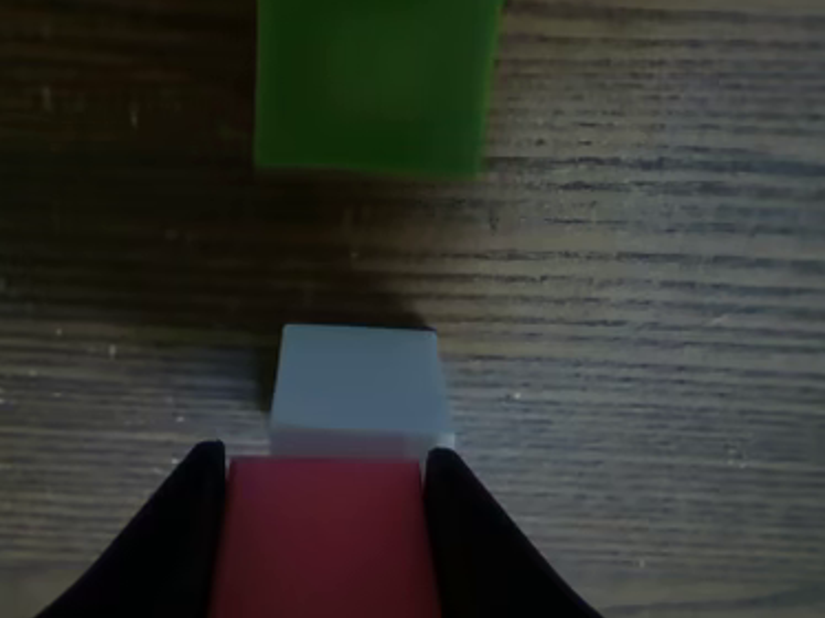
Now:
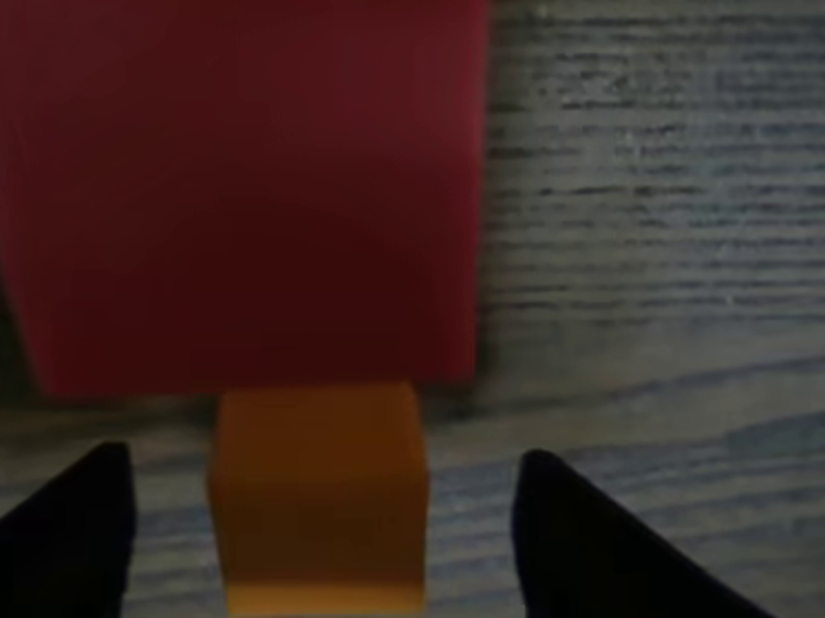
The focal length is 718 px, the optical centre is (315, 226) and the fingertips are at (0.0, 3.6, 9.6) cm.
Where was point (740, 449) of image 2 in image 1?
out of view
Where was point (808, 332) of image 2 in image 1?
[697, 585]
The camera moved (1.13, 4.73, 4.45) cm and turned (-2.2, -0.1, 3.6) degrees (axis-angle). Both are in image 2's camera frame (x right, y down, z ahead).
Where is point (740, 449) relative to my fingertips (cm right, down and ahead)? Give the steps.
Match in image 1: out of view, so can't triangulate
Depth by eye ≈ 11.2 cm
Right of the camera = (x - centre x) × depth / focal length = (740 - 315) × 11.2 / 718 = 6.6 cm
Down from the camera = (y - centre y) × depth / focal length = (449 - 226) × 11.2 / 718 = 3.5 cm
From the fingertips = (right, down, depth) - fingertips = (6.6, 3.5, 11.2) - (0.0, 3.6, 9.6) = (6.6, -0.1, 1.6) cm
Would closing now pinch that exact spot? no
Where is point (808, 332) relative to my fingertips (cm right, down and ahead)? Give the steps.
Match in image 1: (697, 585)
Lens distortion: small
With the camera's turn undone = (697, 585) rotated by (2.2, 0.1, -3.6) degrees = (712, 527)
Shift in y = 527 - 332 = 195 px
Pixels from centre = 527 - 226 = 301 px
Depth = (focal length × move down - pixels from centre × move ahead) / shift = (718 × 4.73 - 301 × 4.45) / 195 = (3396.14 - 1339.45) / 195 = 2056.69 / 195 = 10.5 cm
Right of the camera = (x - centre x) × depth / focal length = (808 - 315) × 10.5 / 718 = 7.2 cm
Down from the camera = (y - centre y) × depth / focal length = (332 - 226) × 10.5 / 718 = 1.6 cm
From the fingertips = (right, down, depth) - fingertips = (7.2, 1.6, 10.5) - (0.0, 3.6, 9.6) = (7.2, -2.0, 0.9) cm
Would closing now pinch that exact spot? no
